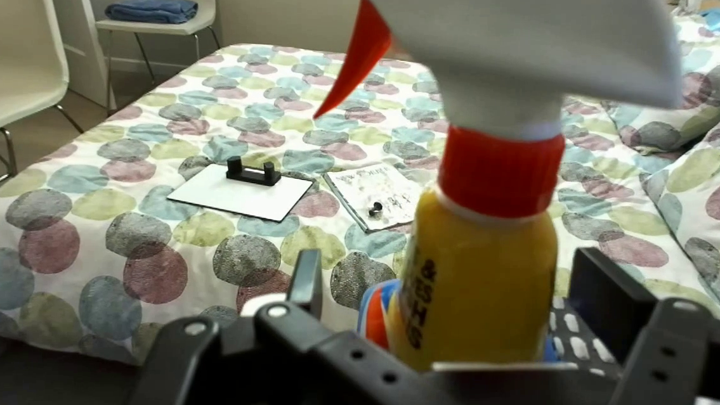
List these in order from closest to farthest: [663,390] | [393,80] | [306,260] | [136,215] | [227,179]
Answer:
1. [663,390]
2. [306,260]
3. [136,215]
4. [227,179]
5. [393,80]

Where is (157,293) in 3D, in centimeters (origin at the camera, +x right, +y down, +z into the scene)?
(-39.7, 17.8, 91.3)

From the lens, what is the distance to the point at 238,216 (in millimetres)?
1040

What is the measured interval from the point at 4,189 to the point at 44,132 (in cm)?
128.2

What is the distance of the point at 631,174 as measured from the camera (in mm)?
1332

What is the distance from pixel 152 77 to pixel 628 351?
10.242 ft

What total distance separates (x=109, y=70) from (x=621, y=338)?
2.727 m

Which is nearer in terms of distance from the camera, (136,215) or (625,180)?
(136,215)

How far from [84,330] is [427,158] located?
3.038ft

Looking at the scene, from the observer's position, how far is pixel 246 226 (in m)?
1.005

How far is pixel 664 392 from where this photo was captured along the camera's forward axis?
79 mm

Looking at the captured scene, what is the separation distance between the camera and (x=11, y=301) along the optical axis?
95.8 cm

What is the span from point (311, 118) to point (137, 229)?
691mm

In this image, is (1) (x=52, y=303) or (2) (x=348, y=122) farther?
(2) (x=348, y=122)

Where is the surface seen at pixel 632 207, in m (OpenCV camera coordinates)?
(0.691, 0.013, 1.180)

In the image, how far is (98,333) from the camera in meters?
0.925

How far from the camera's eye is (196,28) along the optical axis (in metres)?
2.235

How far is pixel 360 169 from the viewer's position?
1.238m

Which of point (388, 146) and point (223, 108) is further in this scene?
point (223, 108)

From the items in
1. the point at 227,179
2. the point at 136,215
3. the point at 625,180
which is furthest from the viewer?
the point at 625,180

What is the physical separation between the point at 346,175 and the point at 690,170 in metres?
0.835

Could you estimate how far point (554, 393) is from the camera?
8.8 centimetres

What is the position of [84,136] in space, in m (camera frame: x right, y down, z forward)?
(-0.773, -0.185, 1.311)
